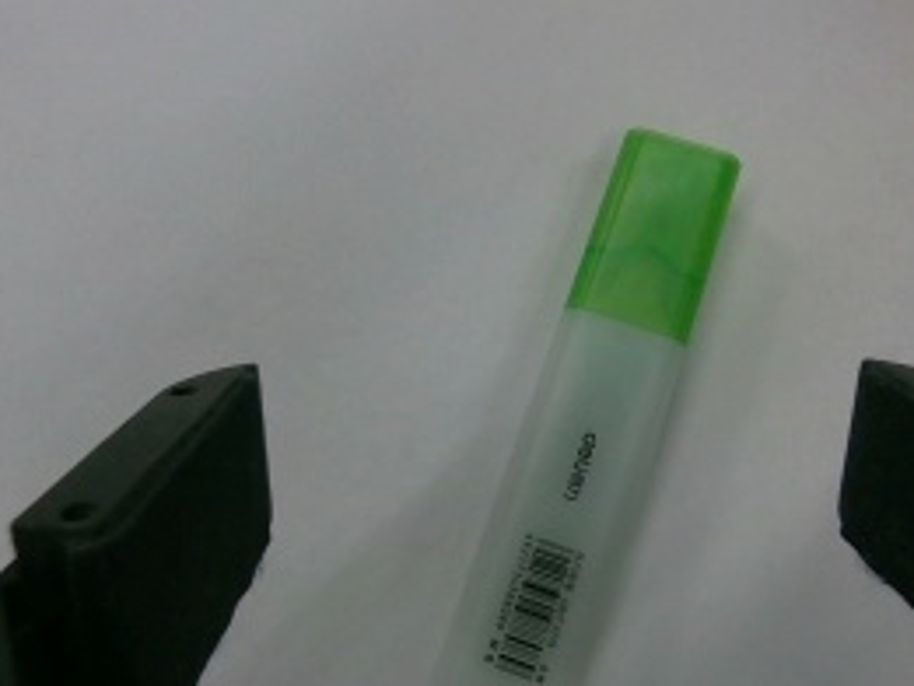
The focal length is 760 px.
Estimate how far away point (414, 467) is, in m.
0.149
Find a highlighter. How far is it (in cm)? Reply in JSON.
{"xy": [551, 551], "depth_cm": 13.2}
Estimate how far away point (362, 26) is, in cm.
17.6
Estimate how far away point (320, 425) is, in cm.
15.2
